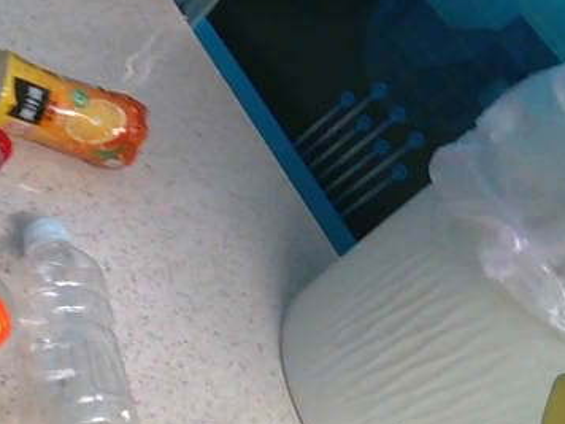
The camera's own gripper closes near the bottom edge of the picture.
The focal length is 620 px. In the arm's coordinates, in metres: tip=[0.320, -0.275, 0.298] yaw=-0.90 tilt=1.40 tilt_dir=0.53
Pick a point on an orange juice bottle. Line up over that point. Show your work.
Orange juice bottle: pixel (37, 107)
Where the gripper would land: below the picture
Offset right in the picture ≈ -0.011 m
Offset up in the picture ≈ 0.333 m
Picture right, in the arm's axes = (cos(yaw), sin(yaw)) = (cos(-0.90), sin(-0.90)) = (0.622, -0.783)
Picture up, in the arm's axes = (-sin(yaw), cos(yaw)) = (0.783, 0.622)
Move = offset right × picture right + offset up × picture up = -0.011 × (0.622, -0.783) + 0.333 × (0.783, 0.622) = (0.254, 0.216) m
New position = tip + move = (0.320, -0.275) + (0.254, 0.216) = (0.574, -0.059) m
Length of the move = √(0.254² + 0.216²) = 0.333 m
Lined up before moving (within 0.02 m)? 0.333 ≥ 0.02, so no
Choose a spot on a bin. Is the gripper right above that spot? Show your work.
Bin: pixel (465, 369)
Where the gripper would land: below the picture
Offset right in the picture ≈ 0.291 m
Offset up in the picture ≈ 0.184 m
Picture right, in the arm's axes = (cos(yaw), sin(yaw)) = (cos(-0.90), sin(-0.90)) = (0.622, -0.783)
Picture up, in the arm's axes = (-sin(yaw), cos(yaw)) = (0.783, 0.622)
Move = offset right × picture right + offset up × picture up = 0.291 × (0.622, -0.783) + 0.184 × (0.783, 0.622) = (0.325, -0.113) m
New position = tip + move = (0.320, -0.275) + (0.325, -0.113) = (0.645, -0.388) m
Length of the move = √(0.325² + (-0.113)²) = 0.344 m
Lined up (within 0.02 m)? 0.344 ≥ 0.02, so no
